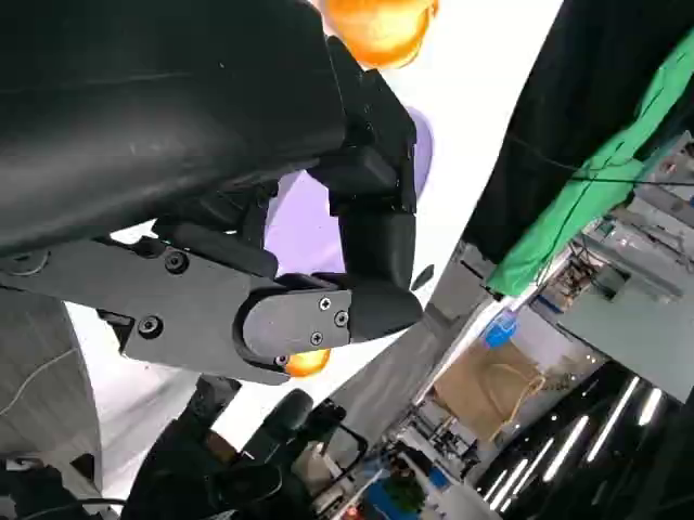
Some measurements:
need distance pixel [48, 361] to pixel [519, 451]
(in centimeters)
Approximately 530 centimeters
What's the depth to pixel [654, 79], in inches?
Approximately 24 inches
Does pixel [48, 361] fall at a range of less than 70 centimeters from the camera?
No
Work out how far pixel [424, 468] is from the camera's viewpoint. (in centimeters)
Approximately 521 centimeters
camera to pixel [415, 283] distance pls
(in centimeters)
Approximately 72 centimeters
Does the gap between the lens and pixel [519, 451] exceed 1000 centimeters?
No
